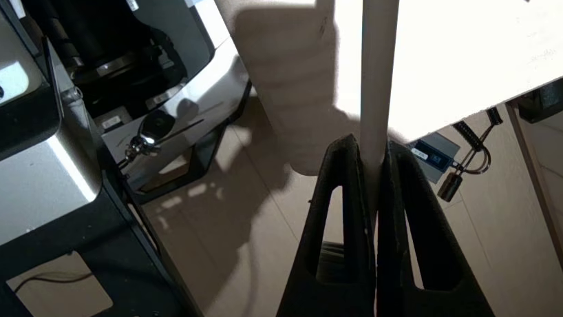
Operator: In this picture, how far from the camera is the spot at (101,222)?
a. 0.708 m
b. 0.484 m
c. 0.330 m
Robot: c
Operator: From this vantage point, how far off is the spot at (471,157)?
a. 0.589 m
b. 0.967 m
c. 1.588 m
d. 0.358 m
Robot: b
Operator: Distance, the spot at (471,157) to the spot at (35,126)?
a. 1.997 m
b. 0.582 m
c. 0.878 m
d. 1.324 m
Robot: c
